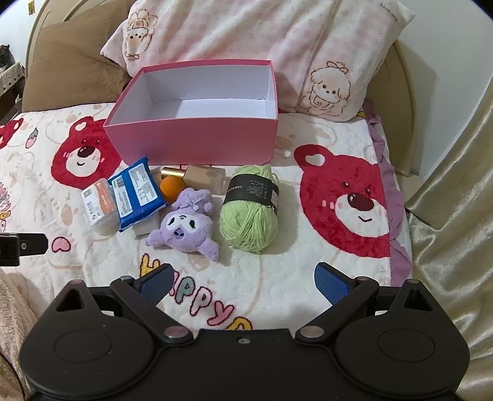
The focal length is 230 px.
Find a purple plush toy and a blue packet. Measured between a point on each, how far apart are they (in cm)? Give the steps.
Purple plush toy: at (185, 230), depth ~ 30.0 cm
Blue packet: at (139, 198), depth ~ 32.9 cm
Gap across the image ~ 9.5 cm
Depth gap = 32.9 - 30.0 = 2.9 cm
Straight-line distance = sqrt(gap across the image**2 + depth gap**2) = sqrt(9.5**2 + 2.9**2) = 9.9 cm
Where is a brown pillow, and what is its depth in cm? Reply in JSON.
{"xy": [69, 72], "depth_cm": 44.4}
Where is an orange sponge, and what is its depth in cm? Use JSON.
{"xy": [172, 185], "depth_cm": 34.6}
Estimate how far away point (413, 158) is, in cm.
65.2
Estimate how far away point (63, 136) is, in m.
0.45
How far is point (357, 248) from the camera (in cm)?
32.3
